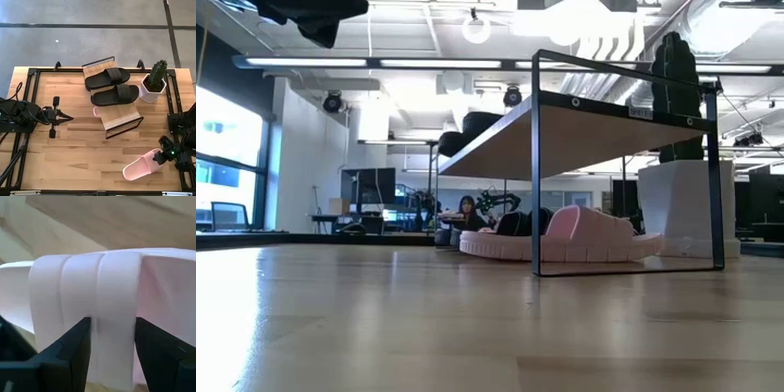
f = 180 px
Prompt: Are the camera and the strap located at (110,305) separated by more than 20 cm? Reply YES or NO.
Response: NO.

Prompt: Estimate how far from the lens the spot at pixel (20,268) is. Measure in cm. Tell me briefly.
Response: Approximately 17.7 cm.

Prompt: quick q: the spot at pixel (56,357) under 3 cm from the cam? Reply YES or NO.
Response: NO.

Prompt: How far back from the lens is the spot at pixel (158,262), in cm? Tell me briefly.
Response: I'd say 11.4 cm.

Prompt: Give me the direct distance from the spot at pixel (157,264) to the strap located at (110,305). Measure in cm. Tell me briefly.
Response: ~4.2 cm

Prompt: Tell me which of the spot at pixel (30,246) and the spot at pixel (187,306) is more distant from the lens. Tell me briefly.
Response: The spot at pixel (30,246) is further.

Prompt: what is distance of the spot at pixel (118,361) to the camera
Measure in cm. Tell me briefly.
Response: Close to 11.3 cm.

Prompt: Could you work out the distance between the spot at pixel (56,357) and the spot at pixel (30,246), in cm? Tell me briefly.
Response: Approximately 18.5 cm.

